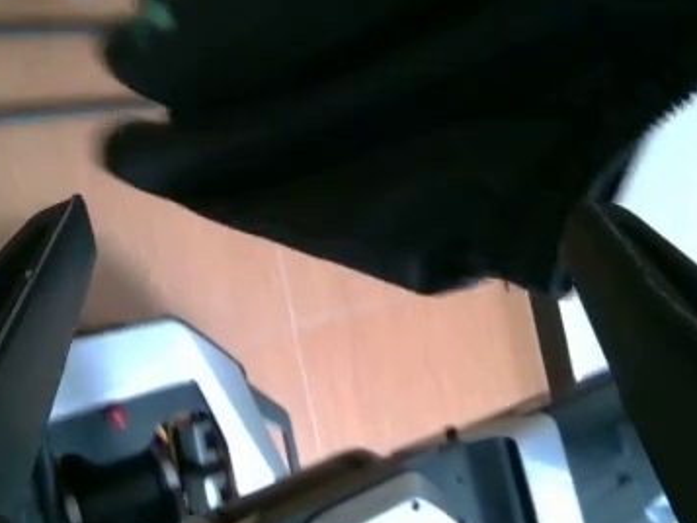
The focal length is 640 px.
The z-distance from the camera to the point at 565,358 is 192.6 cm.
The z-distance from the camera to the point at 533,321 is 194.8 cm.
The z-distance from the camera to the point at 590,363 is 186.3 cm.
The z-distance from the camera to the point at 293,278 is 145.9 cm.
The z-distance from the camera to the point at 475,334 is 179.4 cm.
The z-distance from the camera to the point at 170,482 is 101.2 cm.
